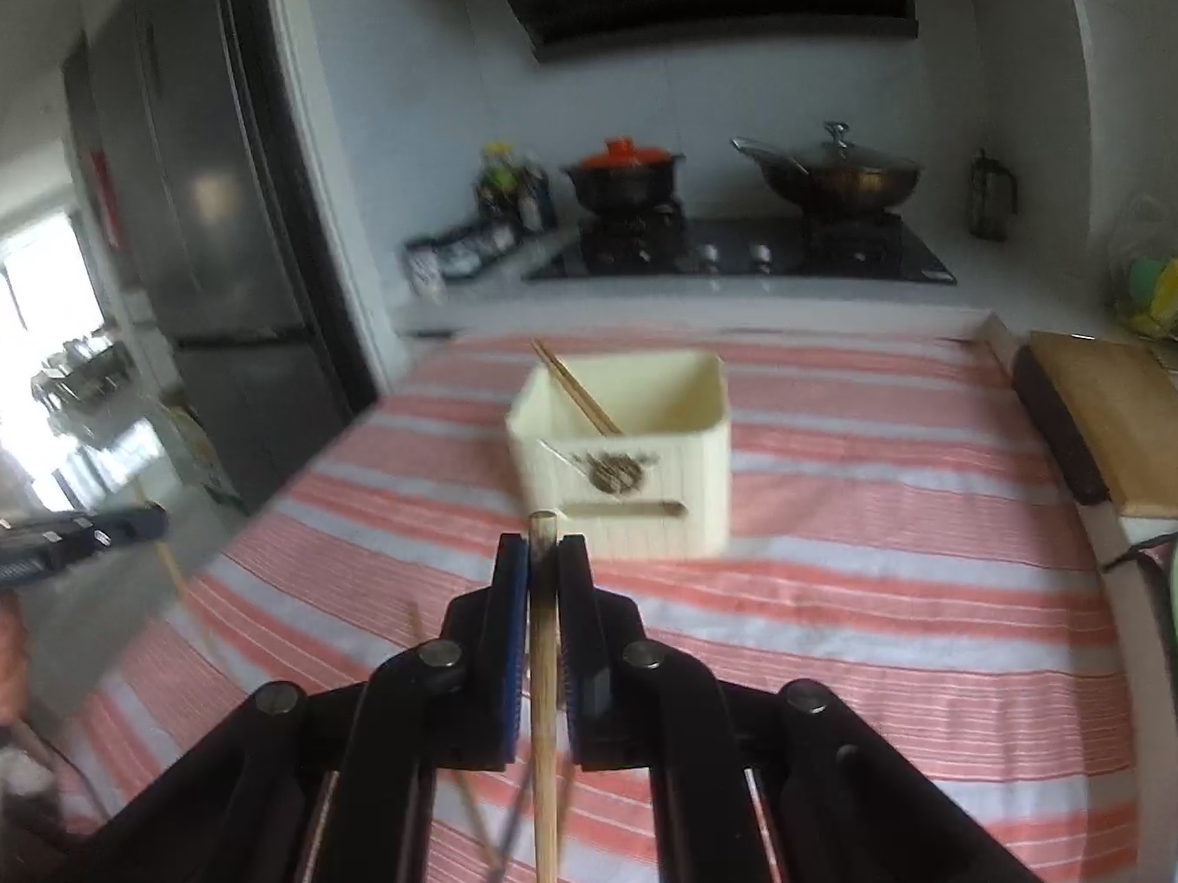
**When the striped cloth at pixel 910,560 is dragged toward the photo's centre, which side of it leads, right or left?
1. left
2. right**
1

**To keep a napkin apart from the striped cloth at pixel 910,560, which side of the photo, right or left, should it be placed on?
1. left
2. right**
1

